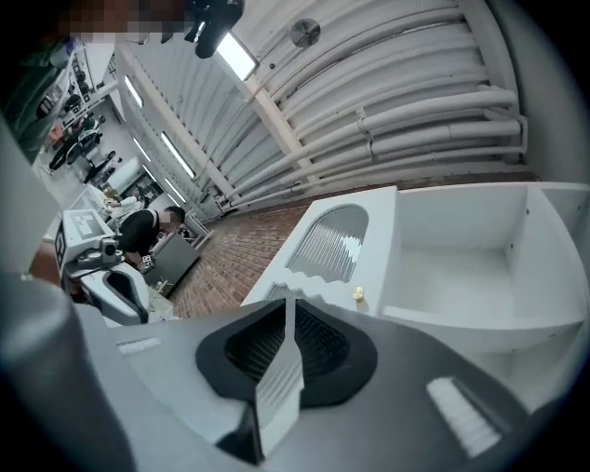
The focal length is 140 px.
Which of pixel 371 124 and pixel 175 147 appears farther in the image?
pixel 175 147

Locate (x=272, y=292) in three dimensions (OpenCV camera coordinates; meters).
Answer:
(-0.054, 0.134, 0.319)

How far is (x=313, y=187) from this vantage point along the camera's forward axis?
131.4 cm

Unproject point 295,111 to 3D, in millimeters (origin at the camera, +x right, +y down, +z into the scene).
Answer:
(7, -1227, 1116)

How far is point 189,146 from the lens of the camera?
2107 mm

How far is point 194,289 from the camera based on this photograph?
1.345 meters

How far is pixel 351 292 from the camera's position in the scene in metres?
0.215

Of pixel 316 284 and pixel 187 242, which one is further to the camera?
pixel 187 242

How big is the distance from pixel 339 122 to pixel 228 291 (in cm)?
172.2

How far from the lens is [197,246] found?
7.863ft

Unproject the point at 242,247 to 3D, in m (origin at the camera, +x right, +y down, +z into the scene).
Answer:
(-0.553, 0.119, 1.433)

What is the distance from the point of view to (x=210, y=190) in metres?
3.020

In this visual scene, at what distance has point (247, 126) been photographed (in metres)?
1.489

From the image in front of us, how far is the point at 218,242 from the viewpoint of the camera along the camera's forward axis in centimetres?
207.9

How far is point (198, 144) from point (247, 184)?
1816 mm

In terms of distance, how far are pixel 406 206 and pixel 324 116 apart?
4.020 feet

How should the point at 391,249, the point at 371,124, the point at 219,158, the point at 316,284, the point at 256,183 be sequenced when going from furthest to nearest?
the point at 219,158 → the point at 256,183 → the point at 371,124 → the point at 316,284 → the point at 391,249

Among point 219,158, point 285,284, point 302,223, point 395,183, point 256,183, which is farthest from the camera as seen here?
point 219,158

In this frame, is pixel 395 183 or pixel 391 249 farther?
pixel 395 183

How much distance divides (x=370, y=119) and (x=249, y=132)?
1.556 metres

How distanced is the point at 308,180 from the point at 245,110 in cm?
123.0

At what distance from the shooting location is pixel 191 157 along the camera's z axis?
2543 millimetres

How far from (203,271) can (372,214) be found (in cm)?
192.4
